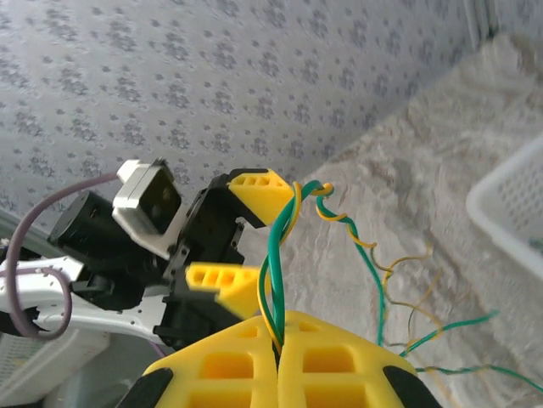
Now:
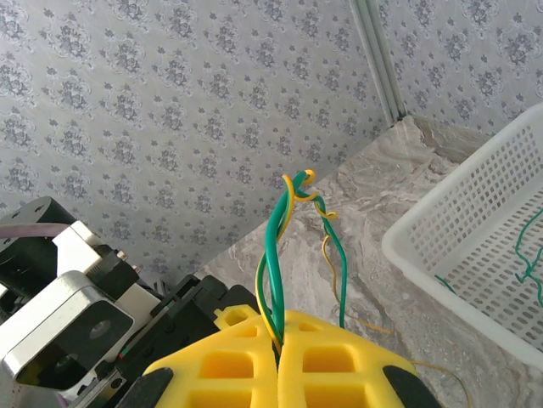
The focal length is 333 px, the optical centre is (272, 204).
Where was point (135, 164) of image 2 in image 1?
[189, 108]
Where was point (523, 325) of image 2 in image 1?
out of view
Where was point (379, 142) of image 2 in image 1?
[461, 70]
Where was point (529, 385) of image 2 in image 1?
out of view
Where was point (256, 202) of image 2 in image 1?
[315, 143]
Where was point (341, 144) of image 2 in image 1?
[413, 74]
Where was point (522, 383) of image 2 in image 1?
out of view
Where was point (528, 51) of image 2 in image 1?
out of view
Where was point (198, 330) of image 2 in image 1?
hidden
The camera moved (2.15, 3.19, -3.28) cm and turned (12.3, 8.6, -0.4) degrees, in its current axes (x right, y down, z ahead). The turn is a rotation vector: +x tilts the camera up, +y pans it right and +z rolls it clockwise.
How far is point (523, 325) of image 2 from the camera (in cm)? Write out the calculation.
Match in image 1: out of view, so can't triangulate
Estimated depth ≈ 37.8 cm
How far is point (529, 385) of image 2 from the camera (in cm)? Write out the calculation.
Match in image 1: out of view, so can't triangulate
Estimated depth ≈ 34.5 cm
